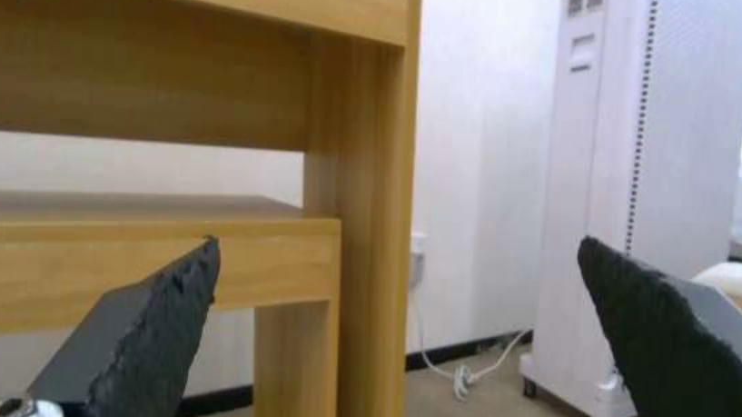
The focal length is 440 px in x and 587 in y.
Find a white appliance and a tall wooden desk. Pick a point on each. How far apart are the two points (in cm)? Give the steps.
White appliance: pixel (657, 157), depth ≈ 111.9 cm
Tall wooden desk: pixel (202, 40), depth ≈ 78.7 cm
Difference across the image ≈ 104.0 cm
Depth difference = 111.9 − 78.7 = 33.2 cm
Straight-line distance = √(difference across the image² + depth difference²) = √(104.0² + 33.2²) = 109.2 cm
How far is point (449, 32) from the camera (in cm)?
147.4
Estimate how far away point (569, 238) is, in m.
1.272
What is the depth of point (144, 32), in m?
0.743
